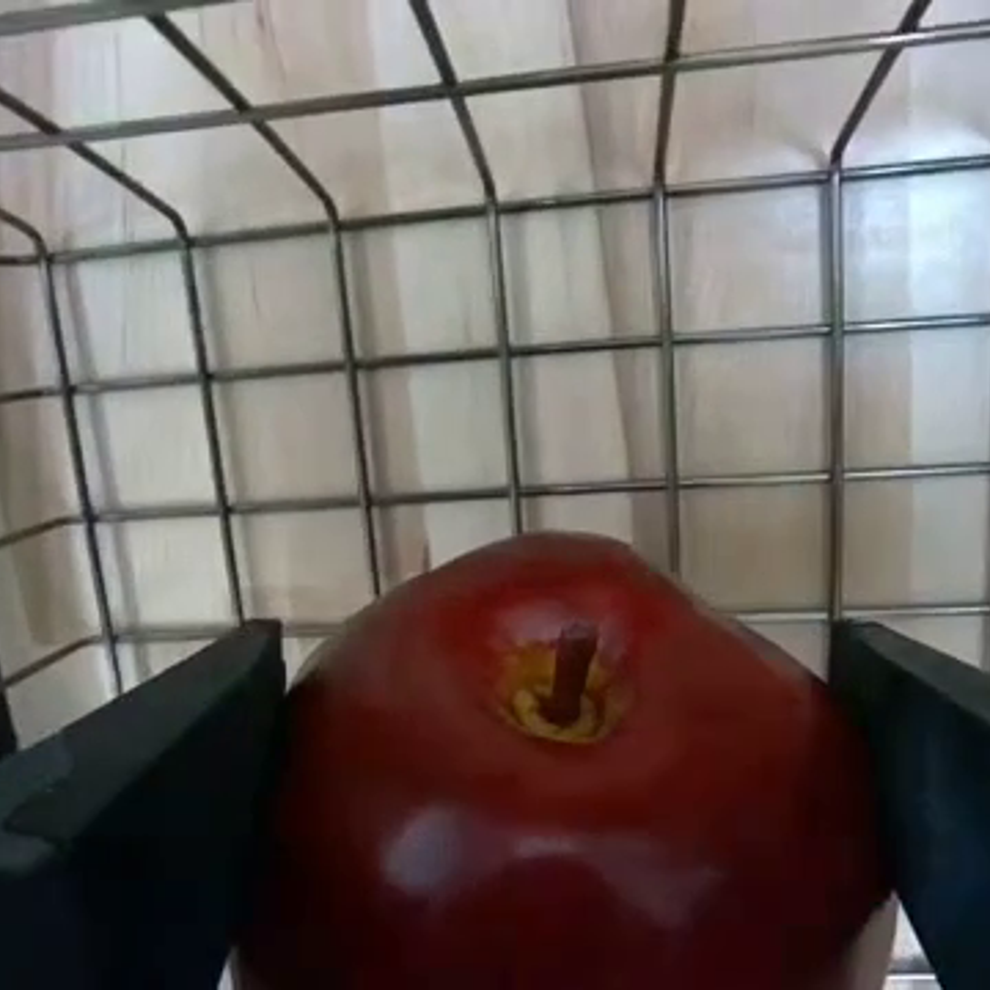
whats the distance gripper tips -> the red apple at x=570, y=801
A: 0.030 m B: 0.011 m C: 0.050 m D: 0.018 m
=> A
